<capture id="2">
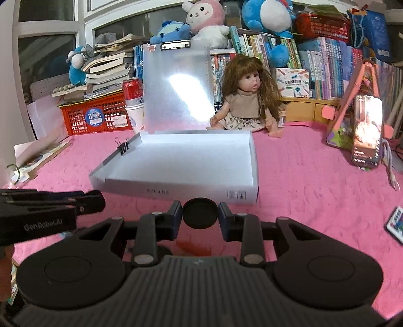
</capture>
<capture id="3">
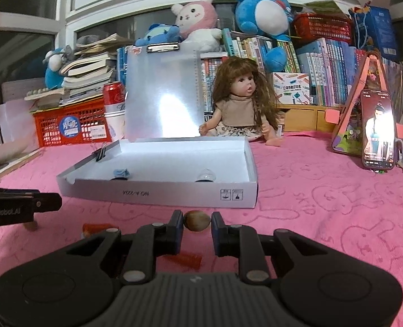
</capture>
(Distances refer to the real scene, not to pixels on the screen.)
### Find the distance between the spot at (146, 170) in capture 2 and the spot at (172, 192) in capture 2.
Around 4.7 in, point to point.

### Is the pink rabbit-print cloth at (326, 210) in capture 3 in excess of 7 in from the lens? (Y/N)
Y

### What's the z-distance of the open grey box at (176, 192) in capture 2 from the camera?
Maybe 11.1 in.

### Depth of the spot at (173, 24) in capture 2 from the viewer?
Depth: 22.6 in.

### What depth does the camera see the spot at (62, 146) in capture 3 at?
About 24.6 in from the camera.

